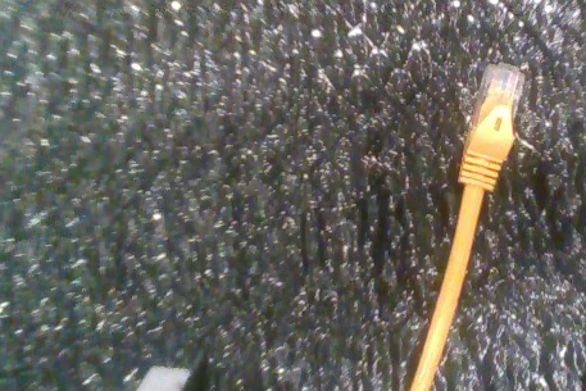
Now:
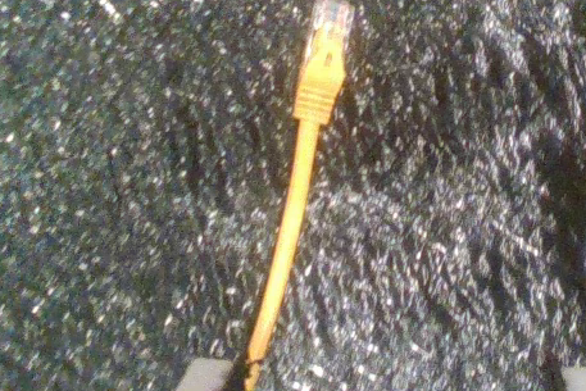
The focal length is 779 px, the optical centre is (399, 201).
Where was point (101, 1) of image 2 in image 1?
[317, 71]
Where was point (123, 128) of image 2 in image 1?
[321, 192]
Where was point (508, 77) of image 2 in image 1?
out of view
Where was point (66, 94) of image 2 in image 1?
[272, 156]
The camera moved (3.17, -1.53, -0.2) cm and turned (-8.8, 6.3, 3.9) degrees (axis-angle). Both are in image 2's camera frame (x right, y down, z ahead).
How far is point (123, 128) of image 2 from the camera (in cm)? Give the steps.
Match in image 1: (321, 192)
Lens distortion: small
Corrected for the turn = (321, 192) rotated by (8.8, -6.3, -3.9) degrees = (227, 78)
Disparity in x = 227 − 123 = 104 px
Pixels from centre = 227 − 399 = -172 px
Depth = (focal length × move right − pixels from centre × move ahead) / disparity = (779 × 3.17 − (-172) × (-0.2)) / 104 = (2469.43 − 34.4) / 104 = 2435.03 / 104 = 23.4 cm
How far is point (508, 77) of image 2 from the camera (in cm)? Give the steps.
Match in image 1: out of view, so can't triangulate
Depth ≈ 25.2 cm
